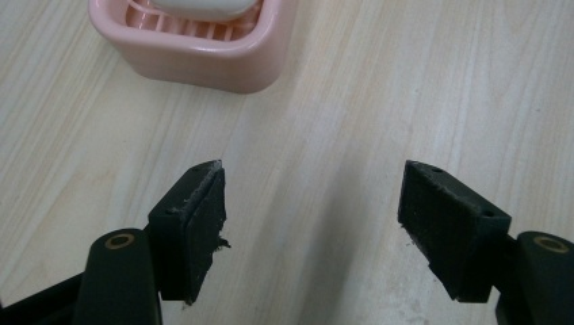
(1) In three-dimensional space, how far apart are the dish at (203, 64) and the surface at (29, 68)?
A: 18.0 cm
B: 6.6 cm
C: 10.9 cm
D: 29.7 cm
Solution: C
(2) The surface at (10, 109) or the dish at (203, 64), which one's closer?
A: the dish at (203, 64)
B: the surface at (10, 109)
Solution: A
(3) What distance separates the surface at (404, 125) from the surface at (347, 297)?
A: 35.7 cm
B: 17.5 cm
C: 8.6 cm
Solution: C
